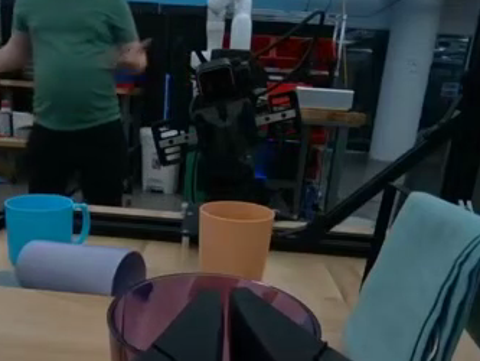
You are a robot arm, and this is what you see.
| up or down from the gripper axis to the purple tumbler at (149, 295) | down |
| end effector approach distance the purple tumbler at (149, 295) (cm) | 5 |
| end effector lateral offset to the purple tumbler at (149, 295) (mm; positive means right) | -25 |
